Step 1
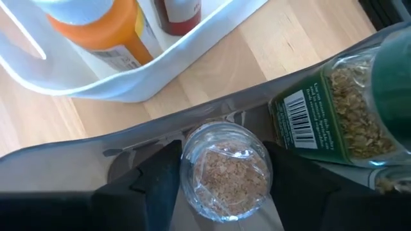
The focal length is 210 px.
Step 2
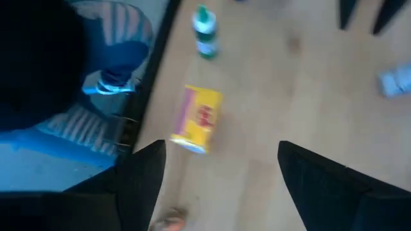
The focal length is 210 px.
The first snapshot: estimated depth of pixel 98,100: 16 centimeters
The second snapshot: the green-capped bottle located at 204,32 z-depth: 29 centimeters
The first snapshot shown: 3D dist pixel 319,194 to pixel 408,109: 3 centimeters
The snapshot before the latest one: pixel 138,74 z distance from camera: 10 centimeters
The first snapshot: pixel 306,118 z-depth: 10 centimeters
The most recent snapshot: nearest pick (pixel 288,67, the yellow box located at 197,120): the yellow box located at 197,120
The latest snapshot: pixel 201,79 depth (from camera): 37 centimeters
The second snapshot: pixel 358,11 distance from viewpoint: 37 centimeters
